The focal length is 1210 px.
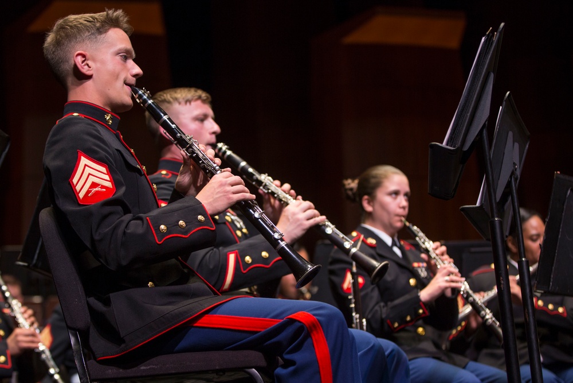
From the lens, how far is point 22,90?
460 inches

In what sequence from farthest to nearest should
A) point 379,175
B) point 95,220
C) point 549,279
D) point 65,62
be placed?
point 379,175 → point 549,279 → point 65,62 → point 95,220

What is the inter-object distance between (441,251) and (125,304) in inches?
124

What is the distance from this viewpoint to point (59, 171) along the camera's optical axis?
3.18 meters

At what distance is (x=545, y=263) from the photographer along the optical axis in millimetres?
4488

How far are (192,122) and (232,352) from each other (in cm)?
241

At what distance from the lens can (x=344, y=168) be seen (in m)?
13.0

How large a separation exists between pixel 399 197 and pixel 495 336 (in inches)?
36.6

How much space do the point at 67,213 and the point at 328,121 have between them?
34.6 feet

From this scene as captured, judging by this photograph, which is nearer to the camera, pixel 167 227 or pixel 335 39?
pixel 167 227

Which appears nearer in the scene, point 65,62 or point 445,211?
point 65,62

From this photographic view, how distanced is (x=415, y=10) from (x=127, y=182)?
926 cm

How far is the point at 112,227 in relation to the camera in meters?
3.08

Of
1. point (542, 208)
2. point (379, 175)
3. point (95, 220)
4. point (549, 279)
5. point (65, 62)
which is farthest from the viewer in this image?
point (542, 208)

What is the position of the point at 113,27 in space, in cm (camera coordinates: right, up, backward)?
(-54, 52, -380)

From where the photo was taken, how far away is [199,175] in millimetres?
4215

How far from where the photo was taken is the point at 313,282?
25.7ft

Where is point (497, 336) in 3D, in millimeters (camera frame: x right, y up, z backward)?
(1080, -739, -6164)

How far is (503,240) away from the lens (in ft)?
11.8

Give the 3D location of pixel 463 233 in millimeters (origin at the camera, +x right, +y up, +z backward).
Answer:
(1973, -467, -13453)

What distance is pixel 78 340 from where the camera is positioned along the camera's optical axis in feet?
10.4

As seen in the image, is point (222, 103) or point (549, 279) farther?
point (222, 103)

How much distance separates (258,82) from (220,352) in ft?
35.3
